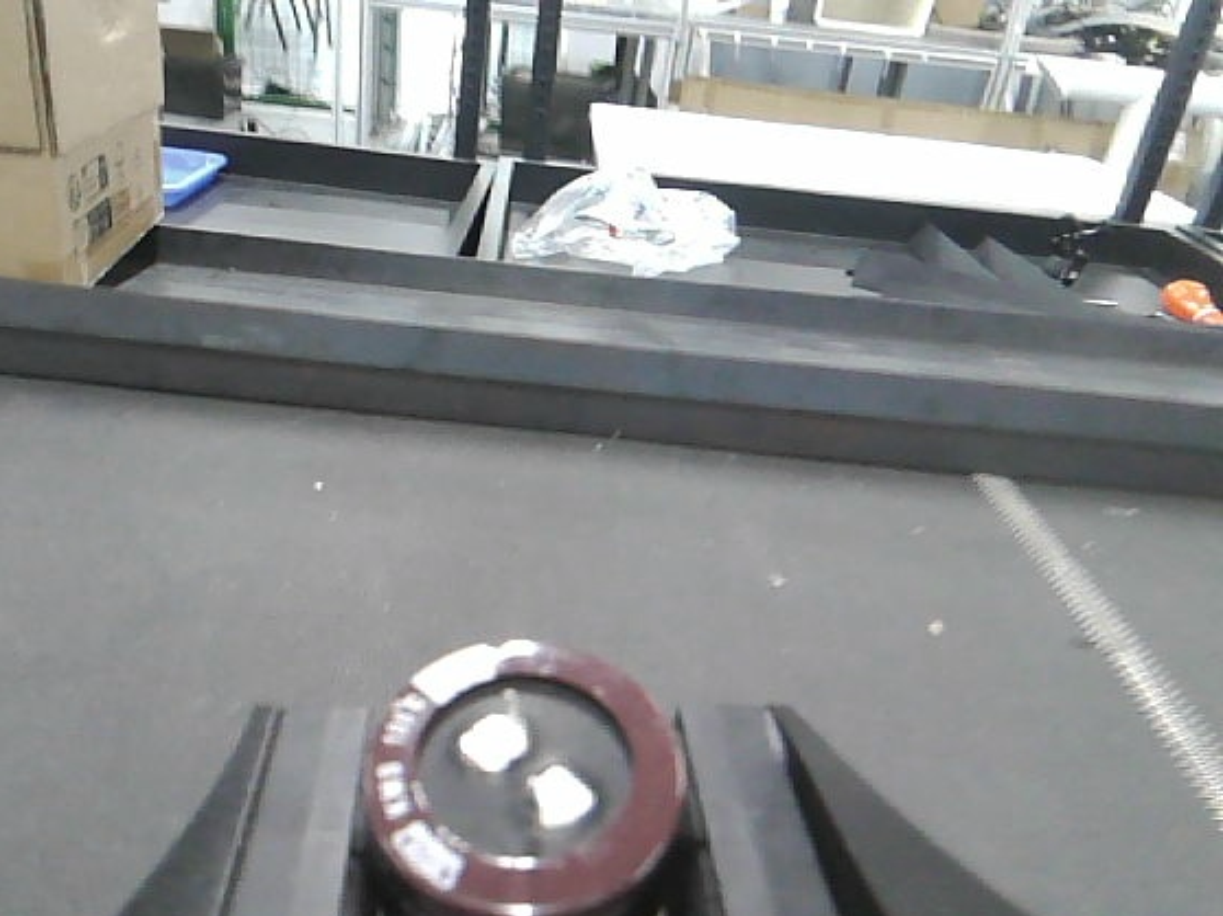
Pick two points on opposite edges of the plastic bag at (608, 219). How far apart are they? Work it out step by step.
Real size ≈ 26.8 cm
Edge pixels: (540, 210), (735, 236)
Size in the image = √((735 - 540)² + (236 - 210)²) = 197 px
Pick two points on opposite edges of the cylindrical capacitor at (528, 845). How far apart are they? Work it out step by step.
Real size ≈ 2.6 cm
Edge pixels: (373, 845), (669, 845)
Size in the image = 669 - 373 = 296 px
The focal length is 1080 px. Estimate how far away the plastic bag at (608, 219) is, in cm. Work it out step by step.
Distance = focal length × real size / size in the image = 1080 × 26.8 / 197 = 146.9 cm
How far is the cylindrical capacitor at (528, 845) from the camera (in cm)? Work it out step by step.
Distance = focal length × real size / size in the image = 1080 × 2.6 / 296 = 9.5 cm
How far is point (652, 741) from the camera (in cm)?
10.5
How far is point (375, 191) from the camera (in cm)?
176.1
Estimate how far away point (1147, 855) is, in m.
0.51
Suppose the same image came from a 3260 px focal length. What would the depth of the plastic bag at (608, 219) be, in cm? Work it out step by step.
Distance = focal length × real size / size in the image = 3260 × 26.8 / 197 = 443.5 cm
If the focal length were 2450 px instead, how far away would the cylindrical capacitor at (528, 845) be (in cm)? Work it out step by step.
Distance = focal length × real size / size in the image = 2450 × 2.6 / 296 = 21.5 cm
